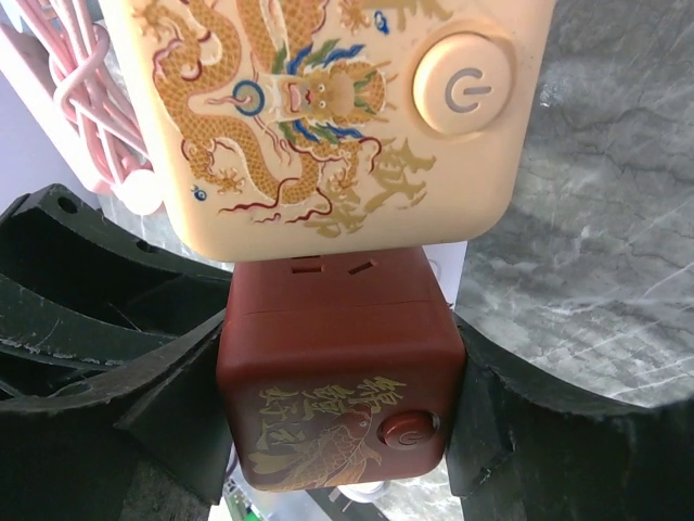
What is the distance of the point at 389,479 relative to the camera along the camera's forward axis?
119mm

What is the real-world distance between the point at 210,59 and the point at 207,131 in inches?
0.43

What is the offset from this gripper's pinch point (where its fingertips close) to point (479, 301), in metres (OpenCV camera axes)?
(0.058, 0.000, 0.033)

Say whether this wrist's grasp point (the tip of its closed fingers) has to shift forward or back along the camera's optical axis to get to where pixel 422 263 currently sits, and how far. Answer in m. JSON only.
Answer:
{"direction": "back", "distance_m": 0.034}

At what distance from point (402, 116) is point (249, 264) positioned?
6.4 cm

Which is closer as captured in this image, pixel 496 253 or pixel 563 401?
pixel 563 401

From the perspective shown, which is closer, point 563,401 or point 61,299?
point 563,401

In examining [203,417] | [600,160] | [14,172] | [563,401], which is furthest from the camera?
[14,172]

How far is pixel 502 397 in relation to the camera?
73 mm

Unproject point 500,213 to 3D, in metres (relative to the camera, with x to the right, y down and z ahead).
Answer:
(0.028, -0.009, 0.082)

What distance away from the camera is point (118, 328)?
0.145 metres

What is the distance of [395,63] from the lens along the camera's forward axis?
0.065 metres

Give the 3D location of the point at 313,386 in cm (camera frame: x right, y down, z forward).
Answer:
(-0.9, 2.8, 9.5)

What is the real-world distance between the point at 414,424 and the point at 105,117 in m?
0.310

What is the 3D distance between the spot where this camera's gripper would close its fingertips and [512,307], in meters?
0.072

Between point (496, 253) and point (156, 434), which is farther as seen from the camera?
point (496, 253)

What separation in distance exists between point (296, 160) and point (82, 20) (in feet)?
0.931

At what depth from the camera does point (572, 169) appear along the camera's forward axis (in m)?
0.131

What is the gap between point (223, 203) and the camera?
0.248ft

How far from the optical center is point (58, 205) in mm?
160

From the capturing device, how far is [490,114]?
6.8 centimetres

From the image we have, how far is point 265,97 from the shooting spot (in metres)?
0.066

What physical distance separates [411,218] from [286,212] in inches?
0.91

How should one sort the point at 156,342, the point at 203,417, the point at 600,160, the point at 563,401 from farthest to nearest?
1. the point at 156,342
2. the point at 600,160
3. the point at 203,417
4. the point at 563,401

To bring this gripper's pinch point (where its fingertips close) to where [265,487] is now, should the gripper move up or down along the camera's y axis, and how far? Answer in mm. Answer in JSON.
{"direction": "down", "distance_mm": 44}

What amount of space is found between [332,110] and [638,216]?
4.08 inches

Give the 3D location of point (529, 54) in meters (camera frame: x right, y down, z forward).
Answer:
(0.027, -0.032, 0.066)
